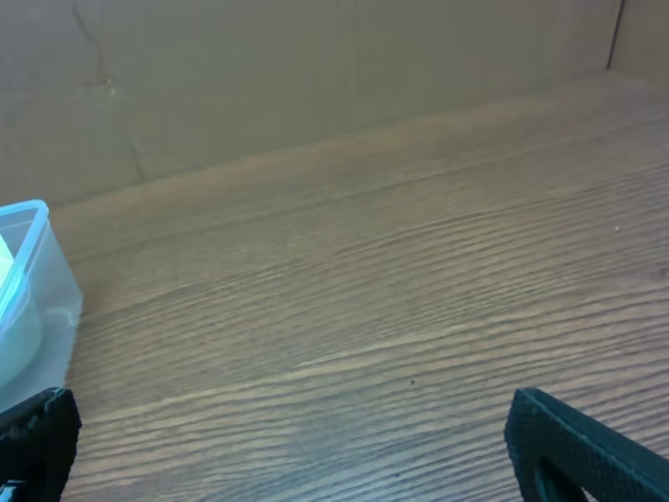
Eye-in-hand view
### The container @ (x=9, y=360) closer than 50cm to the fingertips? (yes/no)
yes

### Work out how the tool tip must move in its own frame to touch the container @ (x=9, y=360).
left by 16.8cm, down by 10.2cm, forward by 14.5cm

